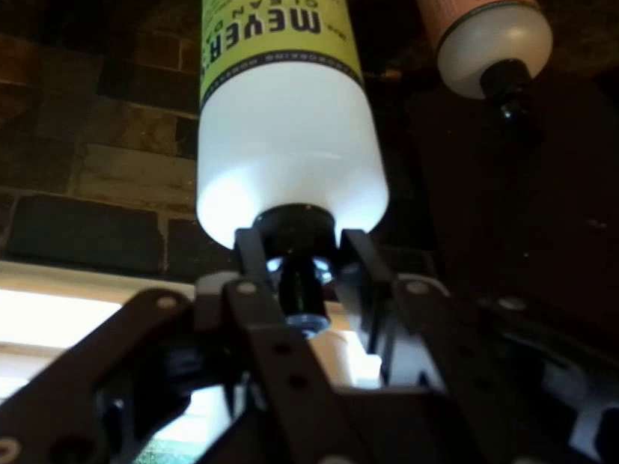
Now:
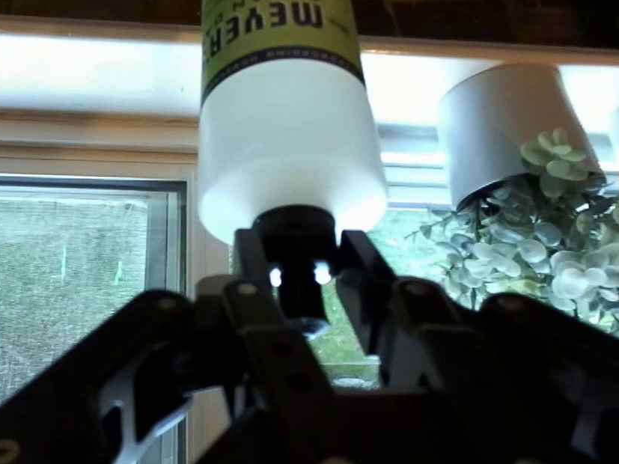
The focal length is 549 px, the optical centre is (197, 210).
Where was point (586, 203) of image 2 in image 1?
out of view
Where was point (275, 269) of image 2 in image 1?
moved
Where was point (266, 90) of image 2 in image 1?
moved
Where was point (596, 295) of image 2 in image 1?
out of view
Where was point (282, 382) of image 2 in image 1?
on the gripper
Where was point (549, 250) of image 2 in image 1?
out of view
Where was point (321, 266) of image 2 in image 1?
moved
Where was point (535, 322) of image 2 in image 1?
on the gripper
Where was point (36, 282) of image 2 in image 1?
out of view
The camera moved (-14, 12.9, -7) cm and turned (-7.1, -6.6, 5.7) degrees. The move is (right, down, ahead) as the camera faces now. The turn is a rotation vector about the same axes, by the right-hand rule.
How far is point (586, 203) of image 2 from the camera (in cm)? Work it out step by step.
In image 1: out of view, so can't triangulate
Estimated depth ≈ 34.5 cm
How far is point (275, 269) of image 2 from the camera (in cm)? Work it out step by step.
In image 1: it moved, so can't triangulate
Estimated depth ≈ 16.5 cm
